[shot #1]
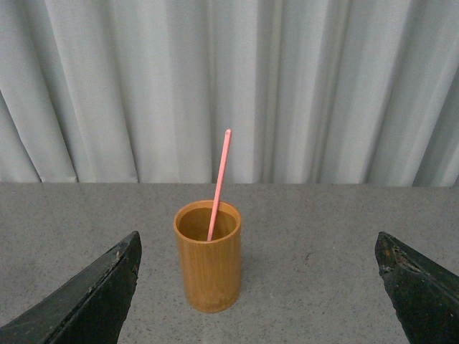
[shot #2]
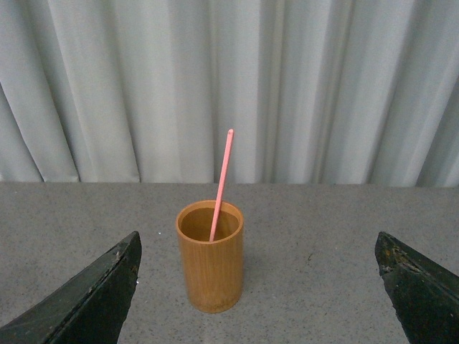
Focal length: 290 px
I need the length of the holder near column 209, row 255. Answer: 14.7cm
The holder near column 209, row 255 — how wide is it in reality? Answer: 7.7cm
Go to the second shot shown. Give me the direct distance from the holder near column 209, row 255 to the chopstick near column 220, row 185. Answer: 9.1cm
